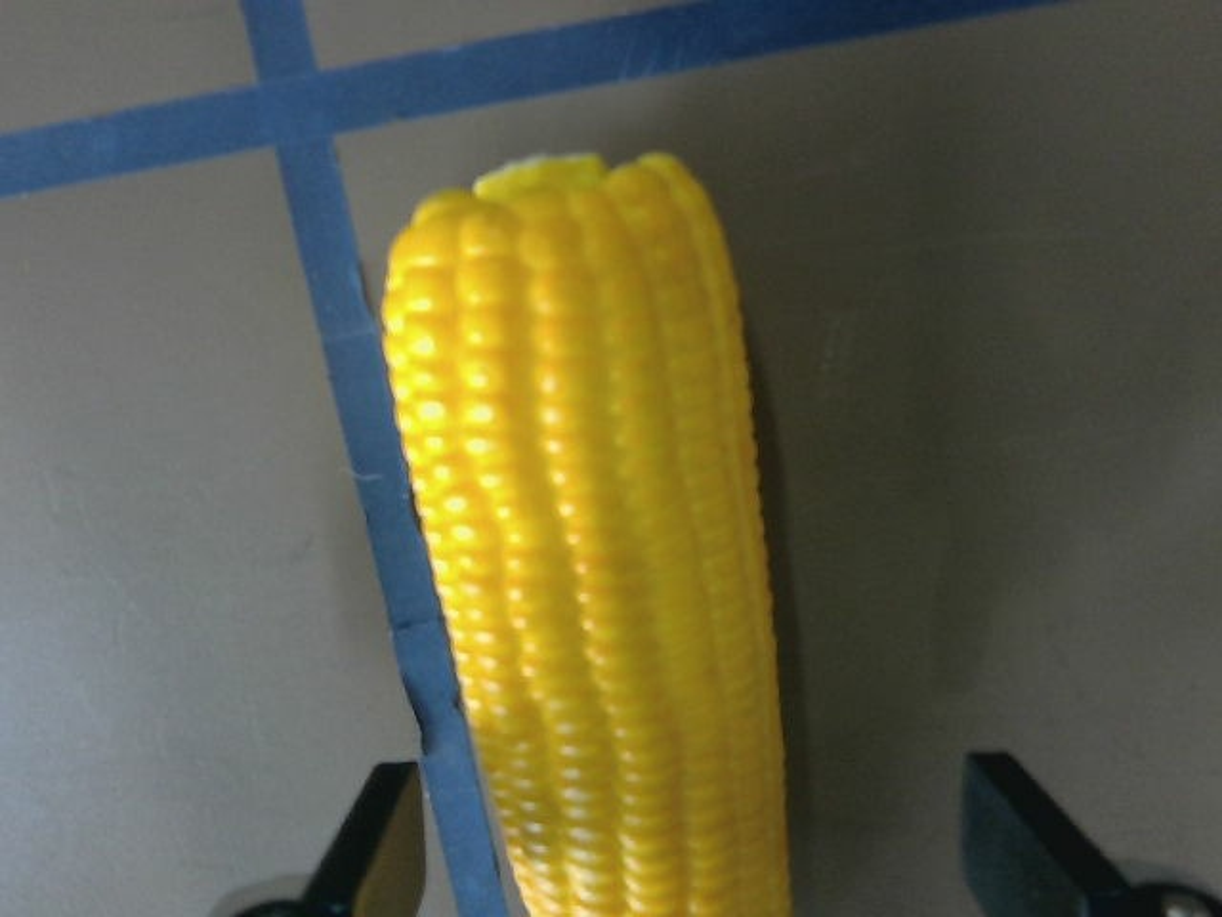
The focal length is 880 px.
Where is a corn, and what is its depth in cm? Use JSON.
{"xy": [566, 358], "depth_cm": 10.7}
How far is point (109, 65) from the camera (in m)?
0.142
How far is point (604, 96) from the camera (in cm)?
14.2
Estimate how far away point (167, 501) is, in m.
0.160
